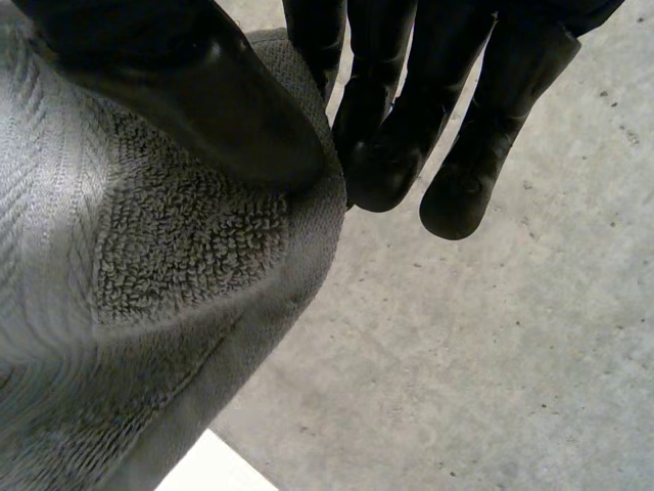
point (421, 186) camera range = 67.0cm
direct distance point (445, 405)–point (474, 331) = 12.9cm
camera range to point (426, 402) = 65.5cm
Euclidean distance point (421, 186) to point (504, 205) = 13.5cm
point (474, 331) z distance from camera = 64.9cm
